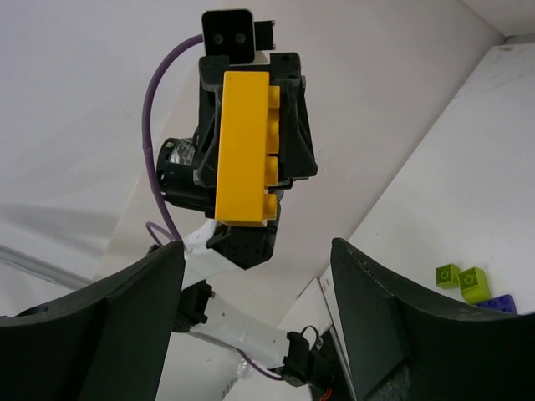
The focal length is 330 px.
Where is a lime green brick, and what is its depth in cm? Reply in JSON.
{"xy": [472, 279], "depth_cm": 47.6}
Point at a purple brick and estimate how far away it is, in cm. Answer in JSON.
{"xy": [504, 304], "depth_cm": 43.3}
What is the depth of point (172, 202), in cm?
33.3
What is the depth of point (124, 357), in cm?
8.5
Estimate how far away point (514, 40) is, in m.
0.672
